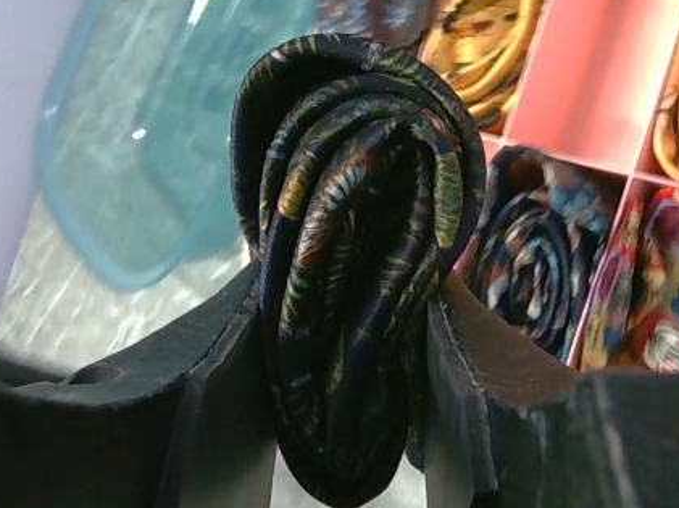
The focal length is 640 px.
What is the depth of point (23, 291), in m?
0.67
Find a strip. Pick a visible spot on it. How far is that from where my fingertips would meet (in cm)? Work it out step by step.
Where the fingertips would meet: pixel (352, 261), depth ≈ 14.9 cm
Strip: pixel (357, 157), depth ≈ 10.0 cm
Ahead = object depth - fingertip depth = 10.0 - 14.9 = -4.9 cm
Right of the fingertips ≈ 0.3 cm
Down from the fingertips ≈ -2.2 cm
Straight-line distance = √(ahead² + right² + down²) = √((-4.9)² + 0.3² + (-2.2)²) = 5.4 cm
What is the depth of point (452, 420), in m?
0.08
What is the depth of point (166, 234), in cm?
53.6
